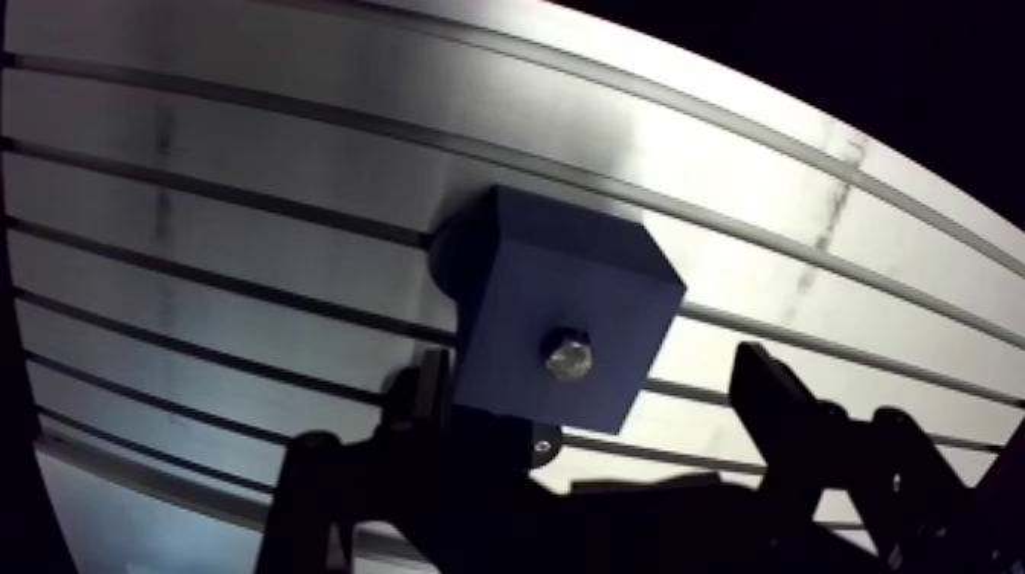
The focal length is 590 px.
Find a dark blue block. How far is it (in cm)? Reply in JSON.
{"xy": [549, 267], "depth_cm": 21.1}
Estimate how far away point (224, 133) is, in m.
0.253
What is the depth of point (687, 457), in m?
0.351
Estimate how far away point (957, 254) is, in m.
0.283
